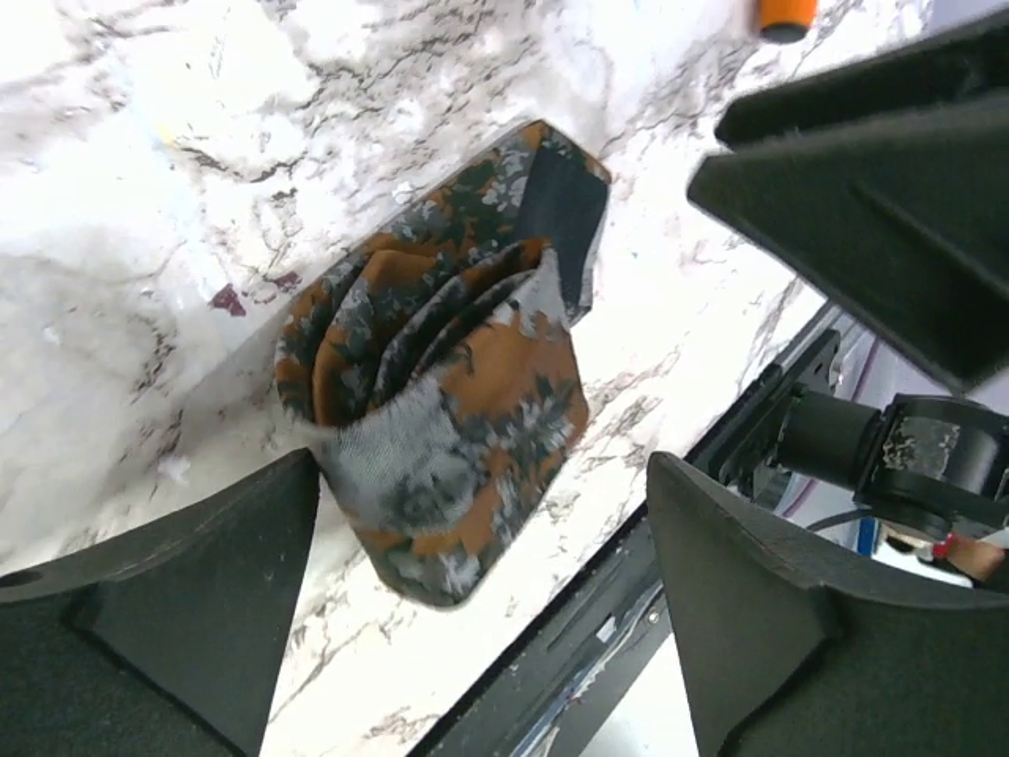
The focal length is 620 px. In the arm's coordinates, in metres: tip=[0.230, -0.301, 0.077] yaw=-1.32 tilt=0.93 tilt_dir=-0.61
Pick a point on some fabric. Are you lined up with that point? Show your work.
Fabric: at (429, 382)
Spot straight below the gripper: (469, 458)
Error right in the picture ~ -0.010 m
Error up in the picture ~ 0.021 m
Picture right, in the arm's axes = (cos(yaw), sin(yaw)) = (cos(-1.32), sin(-1.32)) = (0.248, -0.969)
Picture up, in the arm's axes = (-sin(yaw), cos(yaw)) = (0.969, 0.248)
Move = error right * picture right + error up * picture up = -0.010 * (0.248, -0.969) + 0.021 * (0.969, 0.248) = (0.018, 0.015) m
Goal = tip + move = (0.230, -0.301) + (0.018, 0.015) = (0.248, -0.286) m
Distance to move = sqrt(0.018**2 + 0.015**2) = 0.023 m
Lined up (within 0.02 m)? 0.023 >= 0.02, so no
